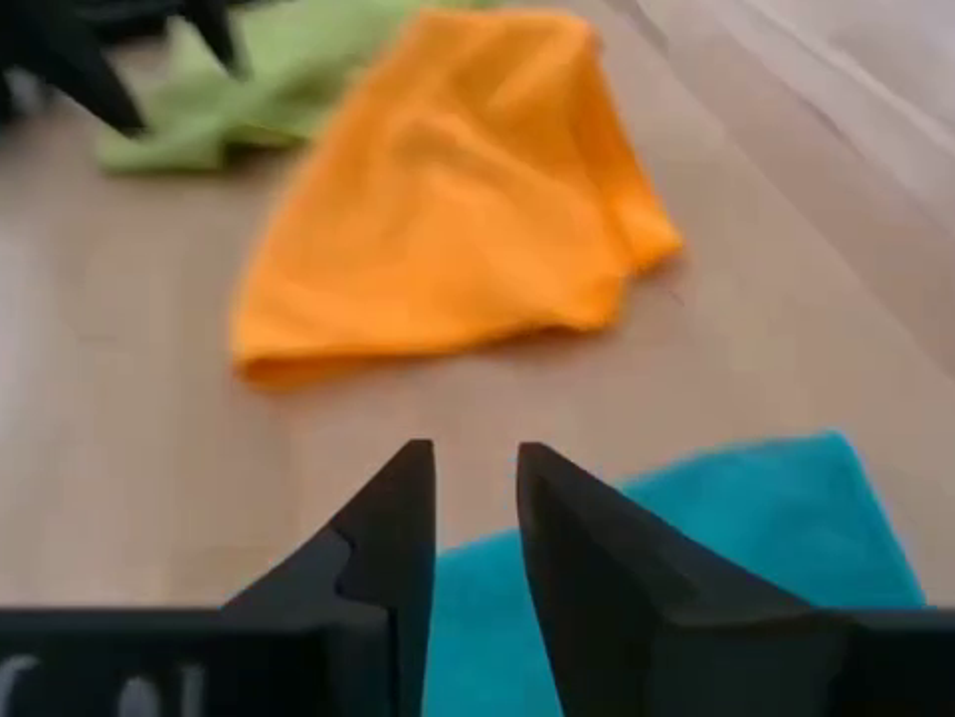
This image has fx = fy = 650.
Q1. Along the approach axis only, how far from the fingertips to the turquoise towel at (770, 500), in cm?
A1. Around 6.3 cm

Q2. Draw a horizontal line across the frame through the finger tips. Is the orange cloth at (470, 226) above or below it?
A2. Above

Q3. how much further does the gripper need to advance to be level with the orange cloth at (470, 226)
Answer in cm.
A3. Around 18.3 cm

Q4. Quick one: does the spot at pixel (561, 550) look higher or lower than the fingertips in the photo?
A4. Lower

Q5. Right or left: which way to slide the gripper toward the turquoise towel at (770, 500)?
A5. Right

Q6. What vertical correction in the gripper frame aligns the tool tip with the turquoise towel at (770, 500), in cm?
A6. 4.8 cm down

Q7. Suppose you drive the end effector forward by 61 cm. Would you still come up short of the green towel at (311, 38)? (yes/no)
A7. No

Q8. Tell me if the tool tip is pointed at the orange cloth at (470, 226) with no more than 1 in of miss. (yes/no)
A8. Yes

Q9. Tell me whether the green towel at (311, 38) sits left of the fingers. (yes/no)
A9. Yes

